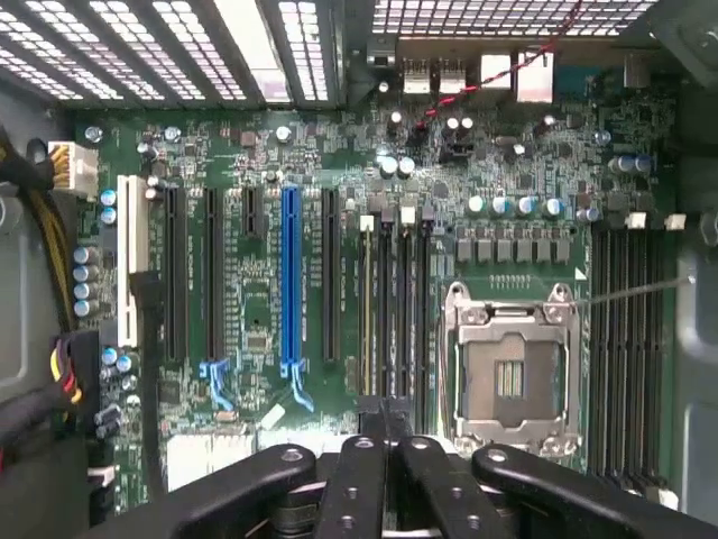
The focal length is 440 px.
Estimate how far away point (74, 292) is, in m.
0.231
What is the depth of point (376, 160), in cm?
23.6
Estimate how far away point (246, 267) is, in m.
0.236
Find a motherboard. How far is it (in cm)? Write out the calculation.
Position in the image: (385, 249)
Edge pixels: (77, 313), (653, 280)
Span in the image = √((653 - 77)² + (313 - 280)²) = 577 px
Physical span ≈ 30.6 cm
Depth = focal length × physical span / span in the image = 440 × 30.6 / 577 = 23.3 cm
